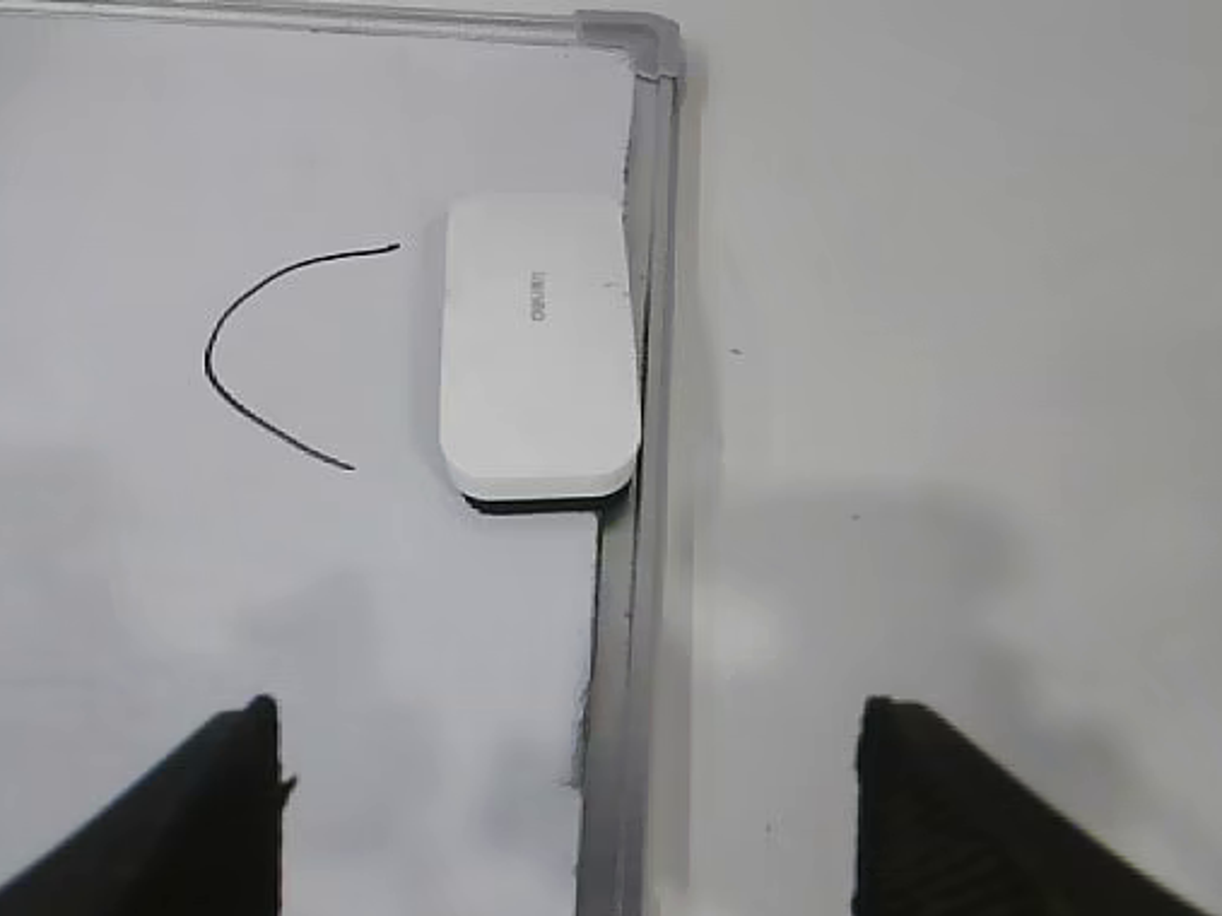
breadth of the white eraser at x=541, y=384 (cm):
6.1
